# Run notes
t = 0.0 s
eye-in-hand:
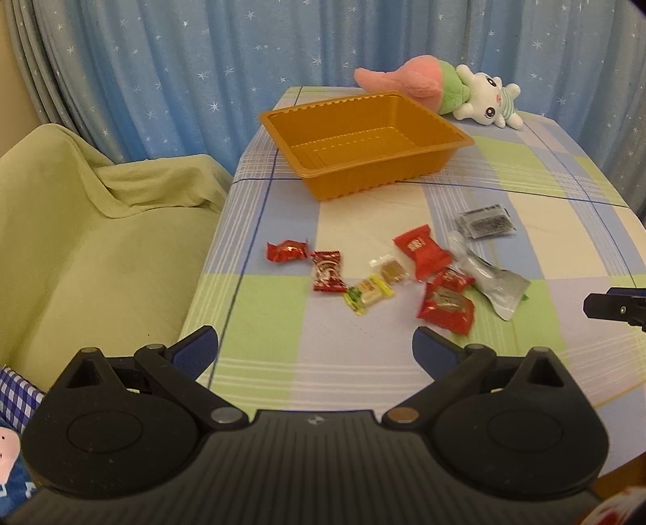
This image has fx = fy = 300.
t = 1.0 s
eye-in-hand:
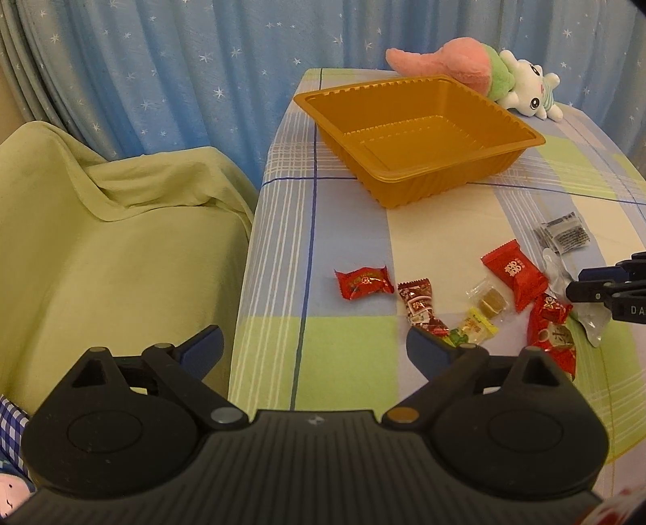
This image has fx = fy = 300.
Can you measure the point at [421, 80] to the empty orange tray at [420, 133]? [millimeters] 91mm
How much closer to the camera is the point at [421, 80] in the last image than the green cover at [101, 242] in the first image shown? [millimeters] 486mm
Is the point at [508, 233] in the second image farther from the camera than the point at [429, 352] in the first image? yes
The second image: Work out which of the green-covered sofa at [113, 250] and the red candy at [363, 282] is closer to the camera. the red candy
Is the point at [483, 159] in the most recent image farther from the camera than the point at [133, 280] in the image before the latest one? no
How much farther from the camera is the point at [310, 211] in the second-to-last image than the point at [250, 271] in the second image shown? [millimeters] 110mm
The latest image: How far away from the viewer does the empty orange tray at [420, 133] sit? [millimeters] 401mm
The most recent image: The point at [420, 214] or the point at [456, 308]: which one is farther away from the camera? the point at [420, 214]
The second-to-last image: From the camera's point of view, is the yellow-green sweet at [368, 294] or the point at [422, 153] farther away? the point at [422, 153]
